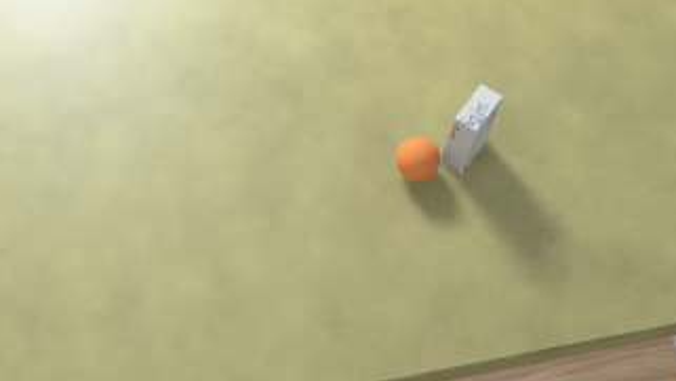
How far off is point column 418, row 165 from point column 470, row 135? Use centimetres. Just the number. 5.5
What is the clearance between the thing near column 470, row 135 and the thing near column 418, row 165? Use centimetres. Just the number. 0.6
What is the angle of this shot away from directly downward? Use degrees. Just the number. 28
